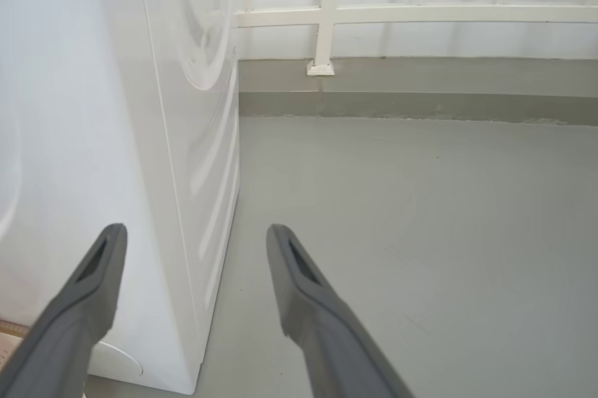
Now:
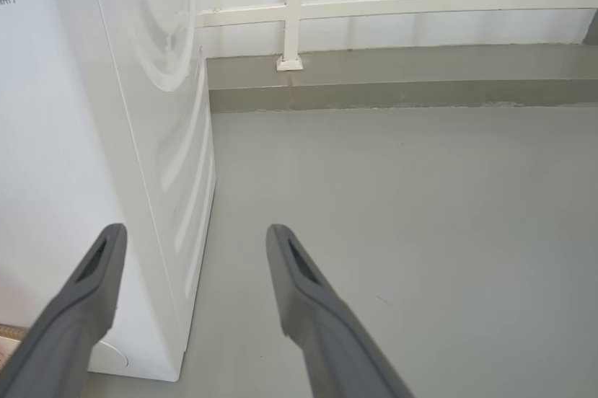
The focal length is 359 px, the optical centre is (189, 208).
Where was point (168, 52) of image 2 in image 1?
[202, 51]
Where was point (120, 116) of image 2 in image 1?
[155, 113]
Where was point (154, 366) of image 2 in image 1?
[169, 377]
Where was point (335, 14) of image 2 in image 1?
[371, 19]
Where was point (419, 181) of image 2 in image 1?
[455, 197]
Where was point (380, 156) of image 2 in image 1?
[413, 169]
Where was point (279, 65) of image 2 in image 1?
[310, 69]
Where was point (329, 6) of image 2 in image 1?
[365, 10]
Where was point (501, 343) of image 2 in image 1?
[543, 377]
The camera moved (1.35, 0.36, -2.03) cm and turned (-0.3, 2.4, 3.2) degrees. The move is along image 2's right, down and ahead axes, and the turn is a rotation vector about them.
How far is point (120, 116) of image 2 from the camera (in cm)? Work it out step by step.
Match in image 1: (155, 113)
Lens distortion: small
Without the rotation = (155, 113) rotated by (0.3, -2.4, -3.2) degrees = (134, 113)
Disparity in x = 134 - 120 = 14 px
Pixels from centre = 134 - 189 = -55 px
Depth = (focal length · move right - pixels from centre · move ahead) / disparity = (359 · 1.35 - (-55) · (-2.03)) / 14 = (484.65 - 111.65) / 14 = 373 / 14 = 26.6 cm
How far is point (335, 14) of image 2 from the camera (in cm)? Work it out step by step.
Match in image 1: (371, 19)
Lens distortion: small
Without the rotation = (371, 19) rotated by (0.3, -2.4, -3.2) degrees = (342, 11)
Disparity in x = 342 - 335 = 7 px, too small to triangulate
Depth by eye ≈ 101.4 cm
